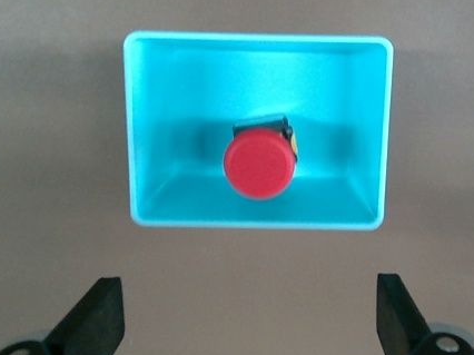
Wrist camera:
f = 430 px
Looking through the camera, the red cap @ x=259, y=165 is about 23.0 cm away.
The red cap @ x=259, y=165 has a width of 3.8 cm.
